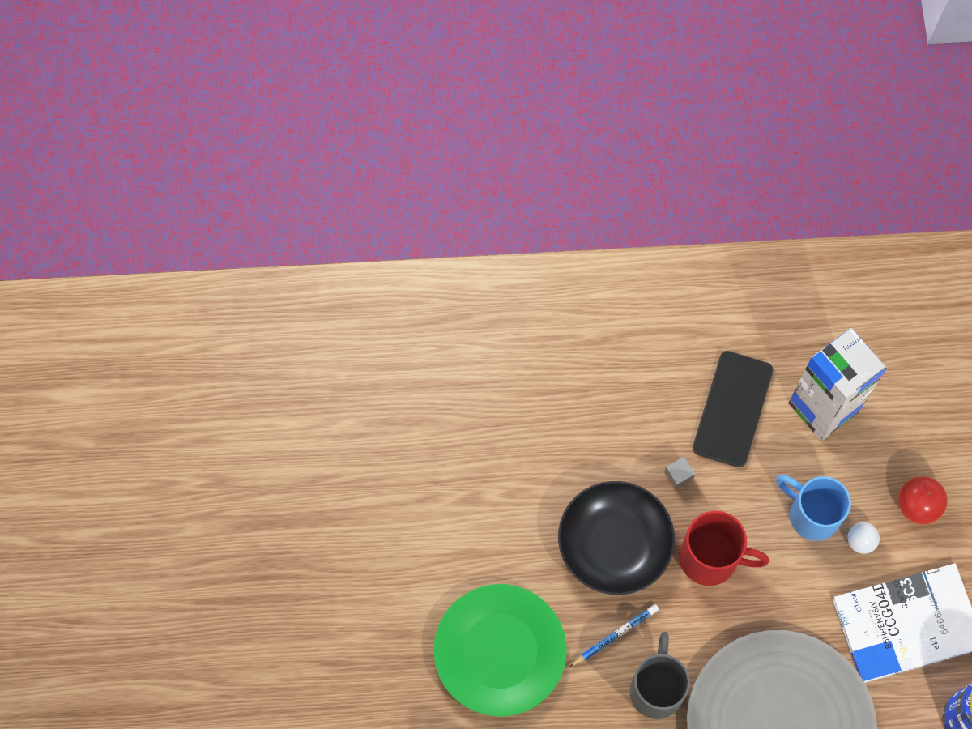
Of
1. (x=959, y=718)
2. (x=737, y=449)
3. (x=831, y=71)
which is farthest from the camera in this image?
(x=831, y=71)

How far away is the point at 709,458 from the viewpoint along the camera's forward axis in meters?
2.491

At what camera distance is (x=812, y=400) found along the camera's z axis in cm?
243.1

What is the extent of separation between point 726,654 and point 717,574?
4.35 inches

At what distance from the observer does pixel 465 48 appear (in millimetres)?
3522

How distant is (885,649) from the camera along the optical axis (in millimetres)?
2393

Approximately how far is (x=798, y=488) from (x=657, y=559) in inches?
8.41

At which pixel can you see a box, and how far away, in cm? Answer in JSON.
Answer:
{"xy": [836, 384], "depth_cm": 232.4}

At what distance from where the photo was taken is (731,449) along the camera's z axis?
2.492 meters

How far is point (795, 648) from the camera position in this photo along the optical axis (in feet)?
7.850

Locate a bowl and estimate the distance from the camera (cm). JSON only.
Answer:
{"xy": [616, 538], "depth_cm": 245.5}

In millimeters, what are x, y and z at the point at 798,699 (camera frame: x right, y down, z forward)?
(417, 448, 2381)

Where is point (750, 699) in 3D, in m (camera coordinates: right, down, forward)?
(0.354, 0.448, 2.381)

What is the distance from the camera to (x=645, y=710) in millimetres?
2339

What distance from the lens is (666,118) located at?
3.469 meters

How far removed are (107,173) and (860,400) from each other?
1.653m

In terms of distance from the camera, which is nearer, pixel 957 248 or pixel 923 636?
pixel 923 636

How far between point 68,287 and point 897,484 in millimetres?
1216

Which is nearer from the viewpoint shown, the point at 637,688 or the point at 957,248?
the point at 637,688
